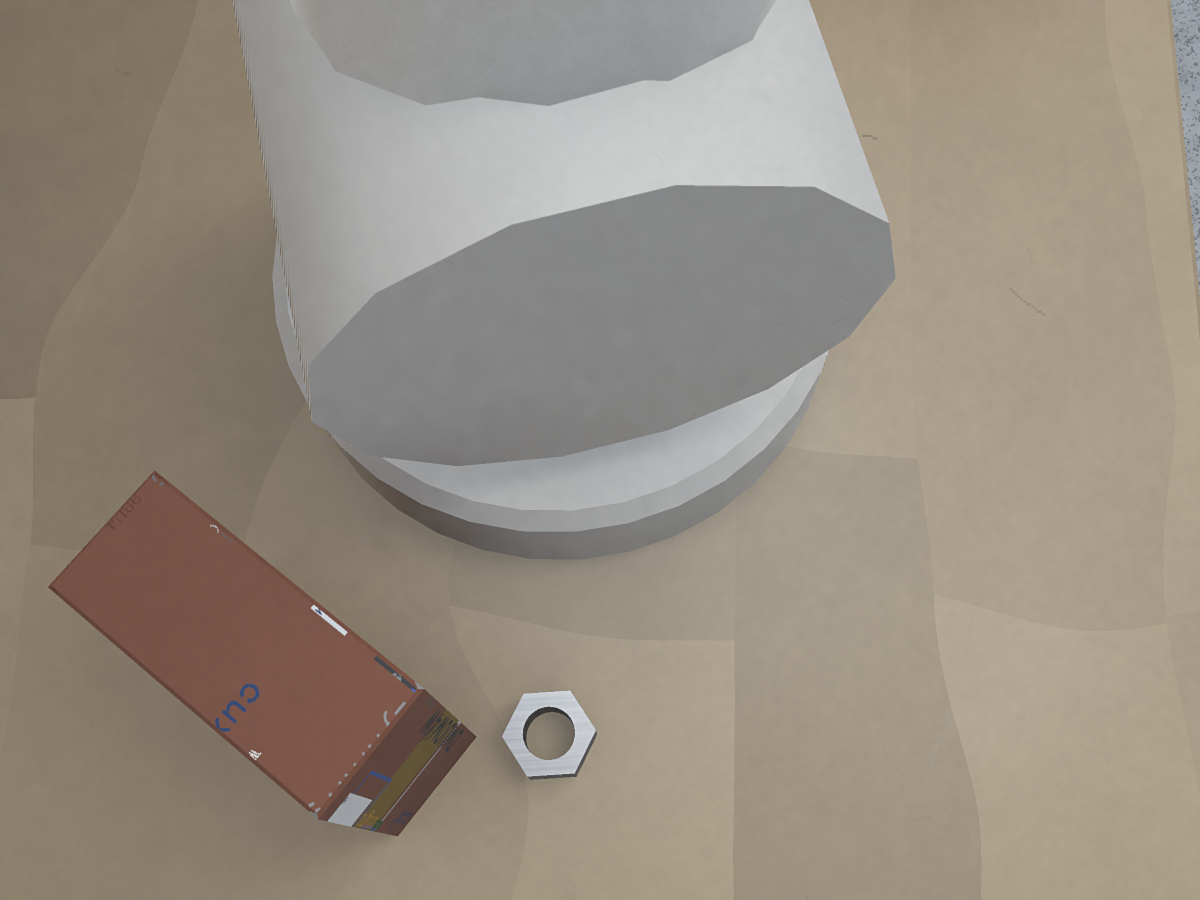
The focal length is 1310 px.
Q: Along the optical axis, what's the offset from the box seen at x=263, y=662 to the point at x=971, y=617? Roughly is fine.
A: ~8 centimetres
Q: Work out how far the point at x=501, y=201 is from the camera's viewpoint. Roughly is fine.
A: ~19 centimetres
Q: Q: distance between the nut seen at x=526, y=717 and the box seen at x=263, y=662? Roughly is fine.
A: ~8 centimetres
